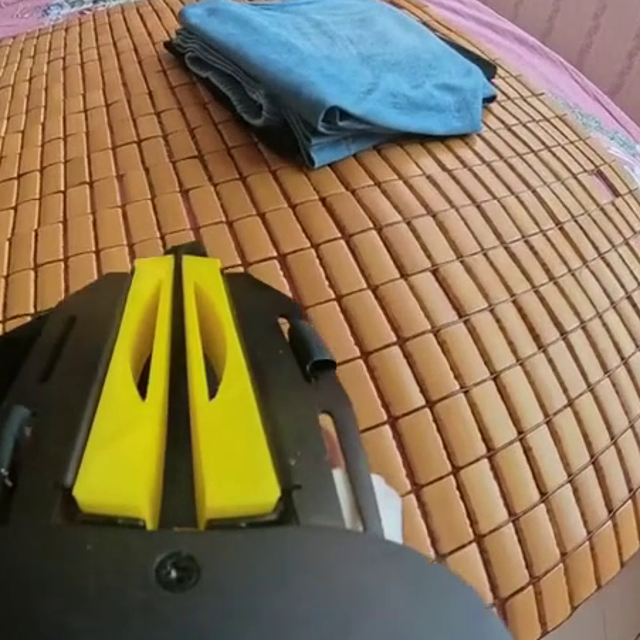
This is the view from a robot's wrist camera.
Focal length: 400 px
Operator: From where this photo was taken, how far away is pixel column 415, row 483?
Robot: 21.1 centimeters from the camera.
Operator: Pixel column 415, row 483 from pixel column 471, row 168, distance?
Robot: I'd say 25.8 centimeters.
Operator: Does pixel column 480, row 508 sit beyond the 40 centimeters mark from the camera? Write 1 for yes and 0 for no.
Robot: 0
Operator: distance camera pixel column 222, row 178
Robot: 28.9 centimeters from the camera.
Operator: I'd like the distance from the camera to pixel column 115, row 173.
Robot: That's 28.0 centimeters.
